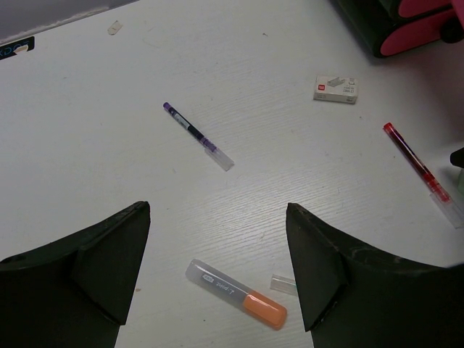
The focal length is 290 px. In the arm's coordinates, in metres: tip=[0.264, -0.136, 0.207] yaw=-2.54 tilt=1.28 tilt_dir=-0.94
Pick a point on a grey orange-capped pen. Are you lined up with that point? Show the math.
Grey orange-capped pen: pixel (235, 293)
Going straight down, the gripper lands at: (240, 256)
Error right in the picture: about -0.005 m
Error up in the picture: about -0.040 m
Picture right, in the arm's axes = (cos(yaw), sin(yaw)) = (cos(-2.54), sin(-2.54)) = (-0.824, -0.566)
Picture up, in the arm's axes = (-sin(yaw), cos(yaw)) = (0.566, -0.824)
Move = error right * picture right + error up * picture up = -0.005 * (-0.824, -0.566) + (-0.040) * (0.566, -0.824) = (-0.019, 0.036) m
Target = tip + move = (0.264, -0.136) + (-0.019, 0.036) = (0.245, -0.100) m
Distance to move = sqrt((-0.019)^2 + 0.036^2) = 0.041 m
Lined up (within 0.02 m)? 0.041 >= 0.02, so no
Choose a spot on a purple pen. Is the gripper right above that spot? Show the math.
Purple pen: pixel (197, 135)
Going straight down, the gripper lands at: (240, 256)
Error right in the picture: about -0.057 m
Error up in the picture: about 0.161 m
Picture right, in the arm's axes = (cos(yaw), sin(yaw)) = (cos(-2.54), sin(-2.54)) = (-0.824, -0.566)
Picture up, in the arm's axes = (-sin(yaw), cos(yaw)) = (0.566, -0.824)
Move = error right * picture right + error up * picture up = -0.057 * (-0.824, -0.566) + 0.161 * (0.566, -0.824) = (0.138, -0.100) m
Target = tip + move = (0.264, -0.136) + (0.138, -0.100) = (0.402, -0.236) m
Distance to move = sqrt(0.138^2 + (-0.100)^2) = 0.170 m
Lined up (within 0.02 m)? 0.170 >= 0.02, so no
